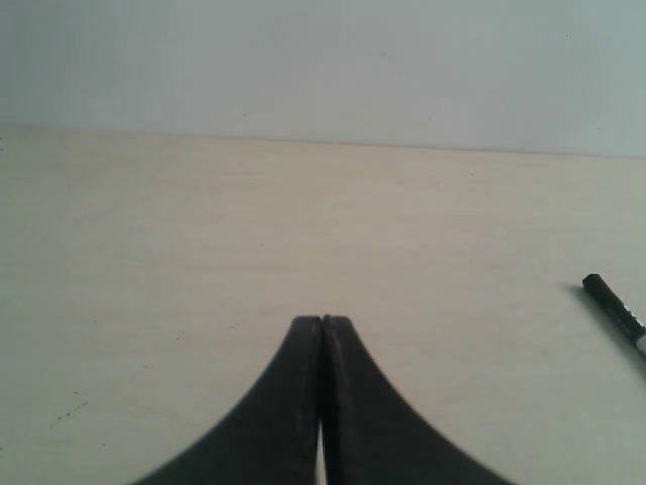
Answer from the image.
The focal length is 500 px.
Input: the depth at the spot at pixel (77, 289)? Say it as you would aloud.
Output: Sixteen inches
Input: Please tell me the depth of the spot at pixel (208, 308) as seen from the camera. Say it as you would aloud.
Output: Fifteen inches
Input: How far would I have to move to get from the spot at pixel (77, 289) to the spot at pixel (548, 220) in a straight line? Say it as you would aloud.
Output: Nineteen inches
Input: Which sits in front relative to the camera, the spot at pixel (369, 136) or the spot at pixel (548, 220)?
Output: The spot at pixel (548, 220)
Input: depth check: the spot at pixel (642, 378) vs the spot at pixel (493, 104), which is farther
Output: The spot at pixel (493, 104)
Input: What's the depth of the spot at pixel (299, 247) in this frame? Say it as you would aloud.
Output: Eighteen inches
